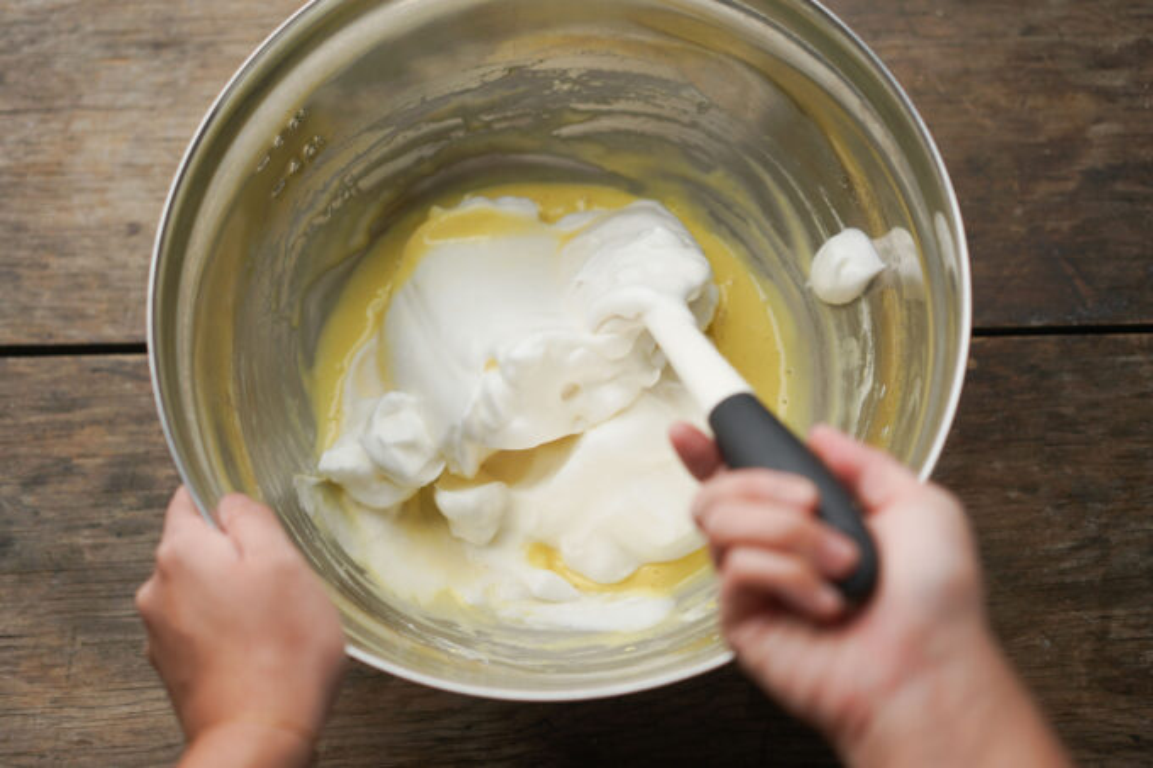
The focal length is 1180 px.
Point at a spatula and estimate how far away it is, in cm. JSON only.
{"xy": [757, 431], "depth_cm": 55.6}
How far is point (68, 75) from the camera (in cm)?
81.7
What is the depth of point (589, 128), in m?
0.82
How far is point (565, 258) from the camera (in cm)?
82.9
